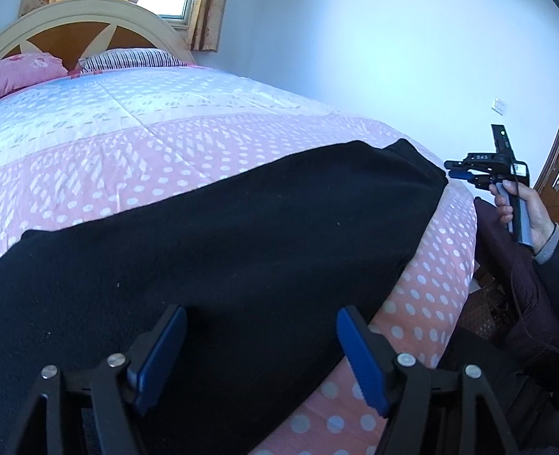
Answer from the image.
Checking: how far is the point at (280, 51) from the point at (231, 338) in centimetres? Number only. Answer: 220.0
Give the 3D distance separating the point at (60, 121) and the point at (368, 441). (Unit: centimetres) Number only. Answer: 53.6
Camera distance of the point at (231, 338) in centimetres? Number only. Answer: 10.6
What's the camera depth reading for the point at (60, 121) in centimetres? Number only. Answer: 27.8
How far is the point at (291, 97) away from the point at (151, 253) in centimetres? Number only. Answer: 75.8
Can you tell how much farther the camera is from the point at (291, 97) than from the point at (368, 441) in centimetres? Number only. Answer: 65.4
